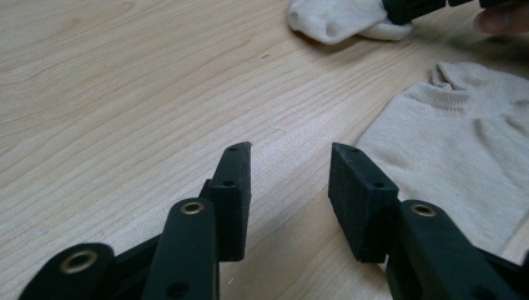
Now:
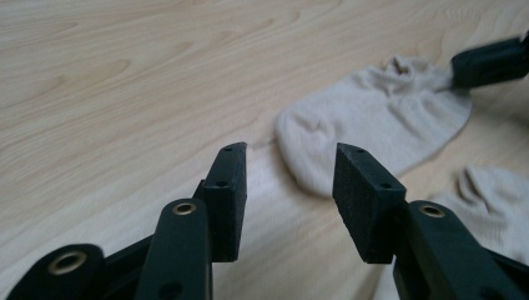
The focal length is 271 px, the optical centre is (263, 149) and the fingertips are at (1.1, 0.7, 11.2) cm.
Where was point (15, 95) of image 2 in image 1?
[40, 34]
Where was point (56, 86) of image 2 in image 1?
[73, 26]
